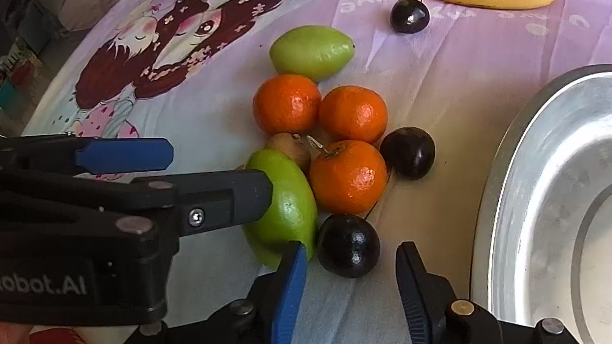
1. To drag the dark plum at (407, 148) toward the middle of the image, which side of it do you hold, right or left?
A) right B) left
B) left
2. Which border of the frame, left or right, lies nearest the shiny metal plate at (610, 216)?
A) left B) right
B) right
